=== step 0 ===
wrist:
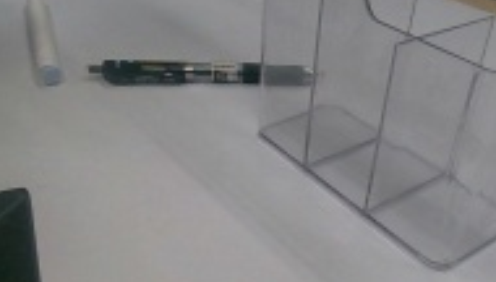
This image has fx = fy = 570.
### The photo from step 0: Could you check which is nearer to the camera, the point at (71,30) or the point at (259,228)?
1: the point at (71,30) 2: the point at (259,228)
2

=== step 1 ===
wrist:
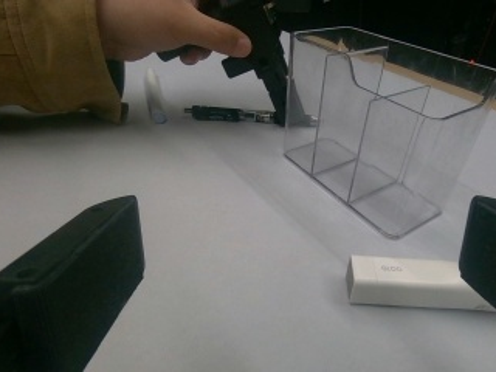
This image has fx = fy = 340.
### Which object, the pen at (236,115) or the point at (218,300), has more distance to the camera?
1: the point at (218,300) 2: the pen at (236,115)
2

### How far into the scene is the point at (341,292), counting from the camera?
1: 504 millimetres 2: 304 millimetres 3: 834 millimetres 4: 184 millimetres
4

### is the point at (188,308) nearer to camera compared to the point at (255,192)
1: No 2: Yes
2

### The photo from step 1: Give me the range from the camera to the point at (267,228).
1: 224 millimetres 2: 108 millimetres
1

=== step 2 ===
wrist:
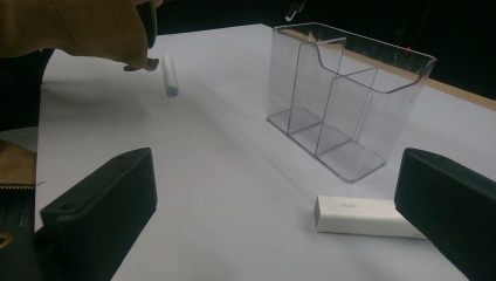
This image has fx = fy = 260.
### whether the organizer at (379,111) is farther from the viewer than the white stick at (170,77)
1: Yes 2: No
2

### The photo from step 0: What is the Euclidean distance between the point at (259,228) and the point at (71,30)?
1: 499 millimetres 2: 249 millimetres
2

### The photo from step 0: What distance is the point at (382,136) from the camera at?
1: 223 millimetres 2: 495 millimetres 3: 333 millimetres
1

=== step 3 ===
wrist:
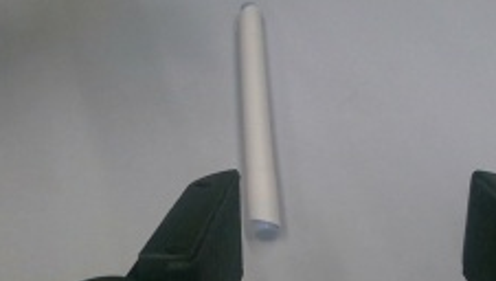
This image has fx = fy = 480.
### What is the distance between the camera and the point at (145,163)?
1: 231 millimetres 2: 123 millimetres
1

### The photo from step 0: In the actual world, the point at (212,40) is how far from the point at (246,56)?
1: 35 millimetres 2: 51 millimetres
1

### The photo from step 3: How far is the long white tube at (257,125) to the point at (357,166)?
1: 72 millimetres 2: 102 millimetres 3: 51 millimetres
3

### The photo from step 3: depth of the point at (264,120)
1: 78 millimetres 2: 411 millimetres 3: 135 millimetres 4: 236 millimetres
4

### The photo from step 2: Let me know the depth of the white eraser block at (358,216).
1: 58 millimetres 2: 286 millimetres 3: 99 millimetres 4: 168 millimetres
4

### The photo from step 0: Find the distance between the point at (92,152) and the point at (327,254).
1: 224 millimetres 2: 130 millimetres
2

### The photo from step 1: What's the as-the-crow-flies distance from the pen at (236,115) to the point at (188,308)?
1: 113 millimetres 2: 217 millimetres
2

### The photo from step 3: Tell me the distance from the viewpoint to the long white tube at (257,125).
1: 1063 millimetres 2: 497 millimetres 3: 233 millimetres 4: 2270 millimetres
3

